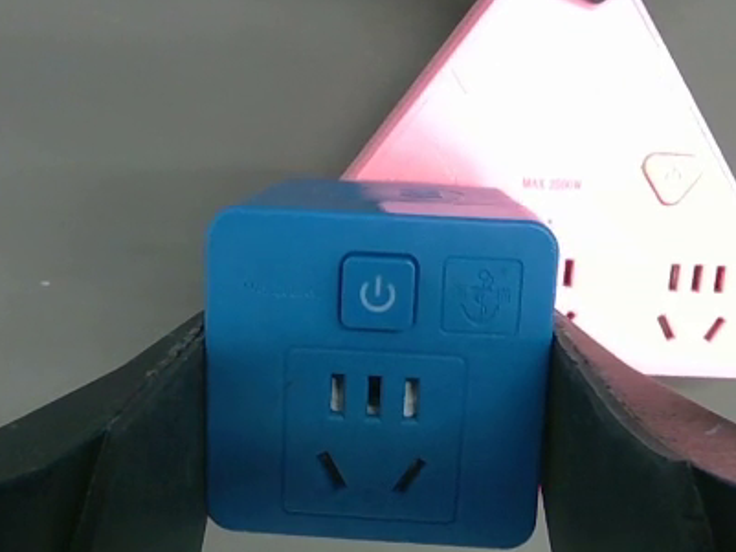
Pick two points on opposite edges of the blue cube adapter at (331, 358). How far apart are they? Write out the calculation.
Real size ≈ 5.6 cm
Edge pixels: (206, 350), (545, 374)
Size in pixels = √((545 − 206)² + (374 − 350)²) = 340 px
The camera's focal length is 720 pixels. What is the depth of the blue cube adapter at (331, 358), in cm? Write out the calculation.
Depth = focal length × real size / size in pixels = 720 × 5.6 / 340 = 11.9 cm
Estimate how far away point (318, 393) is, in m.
0.12
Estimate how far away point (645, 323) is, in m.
0.19
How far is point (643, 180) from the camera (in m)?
0.18
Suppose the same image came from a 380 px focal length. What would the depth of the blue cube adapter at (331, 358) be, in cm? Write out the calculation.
Depth = focal length × real size / size in pixels = 380 × 5.6 / 340 = 6.3 cm
